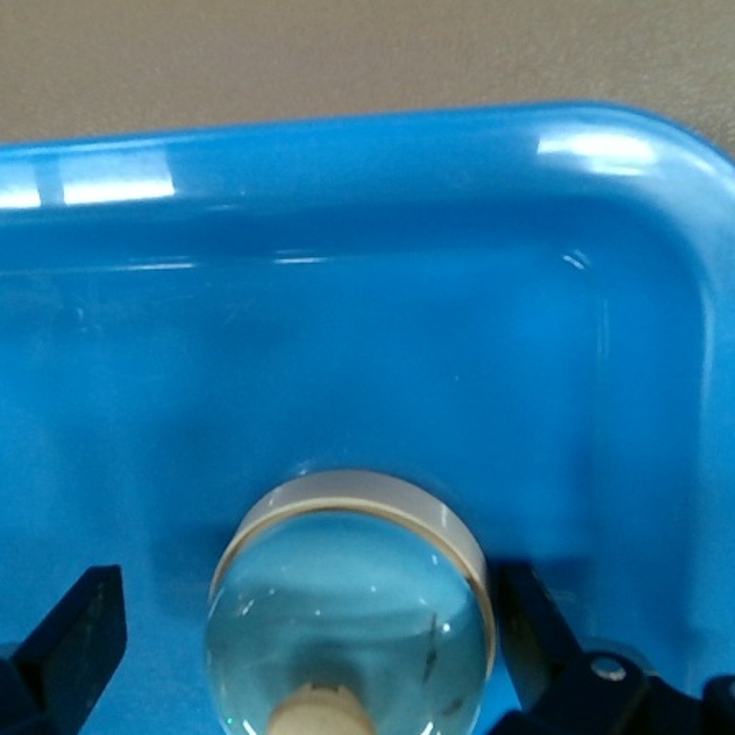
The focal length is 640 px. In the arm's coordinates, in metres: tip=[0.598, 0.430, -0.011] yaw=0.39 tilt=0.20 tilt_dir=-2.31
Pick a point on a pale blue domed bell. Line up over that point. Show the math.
Pale blue domed bell: at (351, 612)
Where the gripper would land: (309, 574)
Gap right in the image ≈ 0.019 m
Gap up in the image ≈ 0.020 m (measured in the arm's xy plane; from this camera angle, the point appears below the landing spot)
Image right, in the arm's axes = (cos(yaw), sin(yaw)) = (cos(0.39), sin(0.39)) = (0.925, 0.380)
Image up, in the arm's axes = (-sin(yaw), cos(yaw)) = (-0.380, 0.925)
Move = gap right × image right + gap up × image up = 0.019 × (0.925, 0.380) + 0.020 × (-0.380, 0.925) = (0.010, 0.026) m
Goal = tip + move = (0.598, 0.430) + (0.010, 0.026) = (0.608, 0.456) m
Distance to move = √(0.010² + 0.026²) = 0.028 m
Lined up before the move (within 0.02 m)? 0.028 ≥ 0.02, so no
